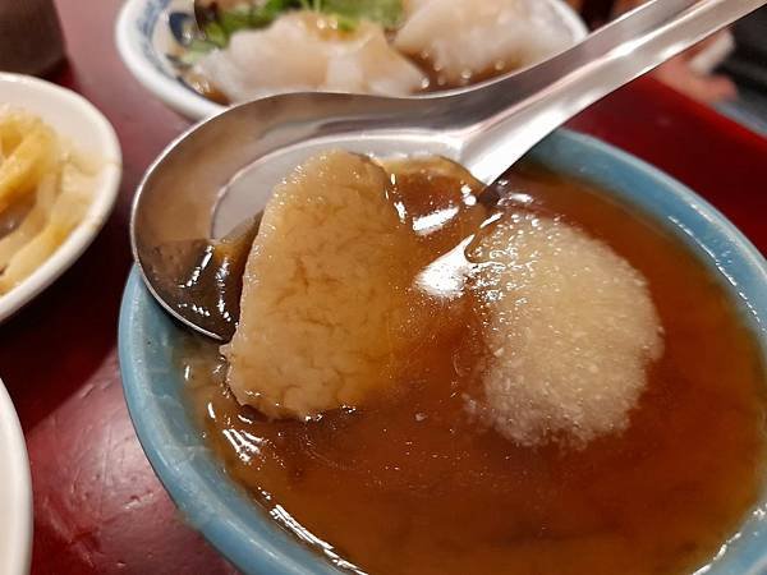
depth of the dumpling at (322, 293) - 183 millimeters
depth at the steamed dumpling wrapper at (309, 60) - 268 millimeters
the dumpling at (322, 293) width, estimated - 27 millimeters
the steamed dumpling wrapper at (309, 60) tip-to-tip length - 51 millimeters
